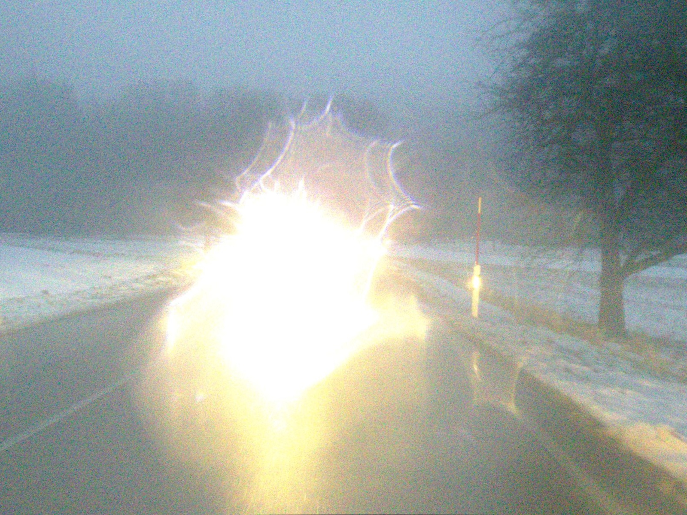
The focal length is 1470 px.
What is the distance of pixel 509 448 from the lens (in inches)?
425

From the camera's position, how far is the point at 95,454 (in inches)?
412

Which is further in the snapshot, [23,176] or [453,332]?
[23,176]

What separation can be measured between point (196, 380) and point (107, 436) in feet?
15.3

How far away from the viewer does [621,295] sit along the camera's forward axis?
3187cm

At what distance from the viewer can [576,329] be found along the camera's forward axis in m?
27.8

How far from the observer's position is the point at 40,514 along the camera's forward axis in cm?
827

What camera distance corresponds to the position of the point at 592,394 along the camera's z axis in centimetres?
1396

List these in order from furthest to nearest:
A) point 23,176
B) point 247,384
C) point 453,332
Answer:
point 23,176 > point 453,332 > point 247,384

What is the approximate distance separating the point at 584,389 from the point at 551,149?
760 inches

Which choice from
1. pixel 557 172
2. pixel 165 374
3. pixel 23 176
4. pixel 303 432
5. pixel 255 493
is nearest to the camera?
pixel 255 493

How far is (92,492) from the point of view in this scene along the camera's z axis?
890cm

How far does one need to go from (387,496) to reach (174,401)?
554cm

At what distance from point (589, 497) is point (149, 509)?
2.59 metres

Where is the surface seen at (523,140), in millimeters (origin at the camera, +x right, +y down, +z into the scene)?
(4030, -2601, 32829)

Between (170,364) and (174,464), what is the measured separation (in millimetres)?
7410

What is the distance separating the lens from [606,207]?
3153 centimetres

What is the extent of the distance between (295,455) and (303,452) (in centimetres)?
29

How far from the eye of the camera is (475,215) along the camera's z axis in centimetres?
2743

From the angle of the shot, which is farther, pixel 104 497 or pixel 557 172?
pixel 557 172

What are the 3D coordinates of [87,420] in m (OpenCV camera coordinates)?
(-2.15, 1.36, 12.41)

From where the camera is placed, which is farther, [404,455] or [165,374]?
[165,374]

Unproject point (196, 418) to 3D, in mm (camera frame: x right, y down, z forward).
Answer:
(-1267, 1376, 12710)
